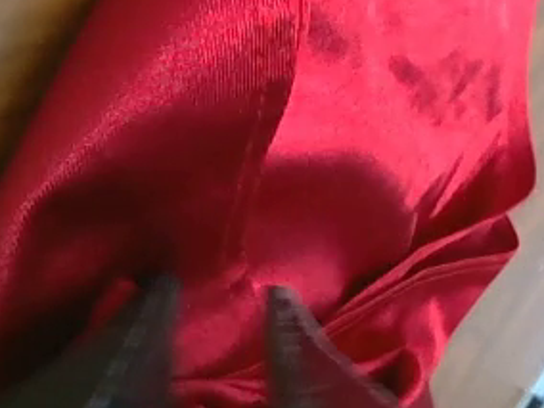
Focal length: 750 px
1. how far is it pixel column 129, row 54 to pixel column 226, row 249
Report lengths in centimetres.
~5.3 cm.
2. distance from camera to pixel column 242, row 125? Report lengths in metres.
~0.139 m.
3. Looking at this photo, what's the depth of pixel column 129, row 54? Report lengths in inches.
~4.6 in.
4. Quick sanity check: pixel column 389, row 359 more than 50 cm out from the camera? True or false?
False.
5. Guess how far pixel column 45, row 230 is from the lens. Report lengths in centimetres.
~11.5 cm.
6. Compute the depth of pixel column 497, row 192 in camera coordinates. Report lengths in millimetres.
~283 mm.
